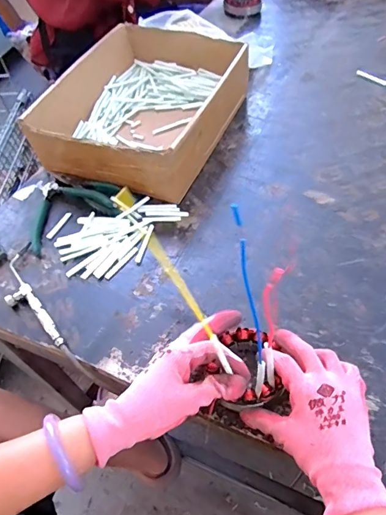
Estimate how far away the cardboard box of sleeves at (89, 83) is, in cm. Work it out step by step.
Edges: (21, 129), (245, 46)
Real size ≈ 38.7 cm
Size in pixels = sqrt((245 - 21)^2 + (129 - 46)^2) = 239 px
Focal length ≈ 400 px
Distance = focal length * real size / size in pixels = 400 * 38.7 / 239 = 64.8 cm
